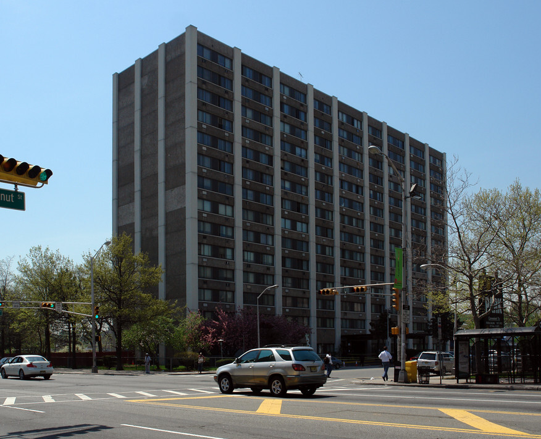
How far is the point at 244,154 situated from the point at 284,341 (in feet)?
73.0

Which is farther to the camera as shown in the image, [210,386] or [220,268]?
[220,268]

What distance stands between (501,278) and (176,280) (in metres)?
35.4

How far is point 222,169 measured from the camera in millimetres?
65710

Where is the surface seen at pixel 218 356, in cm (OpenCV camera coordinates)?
(-531, 1392, 5845)

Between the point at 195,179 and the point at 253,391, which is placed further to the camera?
the point at 195,179

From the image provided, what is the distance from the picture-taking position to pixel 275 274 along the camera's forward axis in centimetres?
7044

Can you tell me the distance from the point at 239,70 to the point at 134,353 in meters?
35.0

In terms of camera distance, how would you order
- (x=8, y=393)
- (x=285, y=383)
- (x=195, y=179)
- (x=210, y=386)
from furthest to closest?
(x=195, y=179) → (x=210, y=386) → (x=8, y=393) → (x=285, y=383)

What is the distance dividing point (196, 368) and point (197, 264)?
12.2 meters

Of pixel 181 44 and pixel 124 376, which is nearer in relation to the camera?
pixel 124 376

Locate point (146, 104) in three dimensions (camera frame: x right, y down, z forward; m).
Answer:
(-14.90, -13.80, 69.78)

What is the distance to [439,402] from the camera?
17630 mm

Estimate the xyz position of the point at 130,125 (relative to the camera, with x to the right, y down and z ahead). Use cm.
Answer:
(-1752, -1175, 7258)

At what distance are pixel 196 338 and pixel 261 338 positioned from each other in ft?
25.6

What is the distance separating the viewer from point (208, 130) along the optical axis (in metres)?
64.3

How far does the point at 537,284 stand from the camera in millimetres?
36565

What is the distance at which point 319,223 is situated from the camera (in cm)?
7853

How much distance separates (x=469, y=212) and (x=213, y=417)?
28.9m

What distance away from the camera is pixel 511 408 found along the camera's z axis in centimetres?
1544

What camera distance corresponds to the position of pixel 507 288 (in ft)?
127

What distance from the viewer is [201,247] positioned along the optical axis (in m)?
62.0

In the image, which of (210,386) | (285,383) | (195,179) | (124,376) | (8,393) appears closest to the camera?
(285,383)
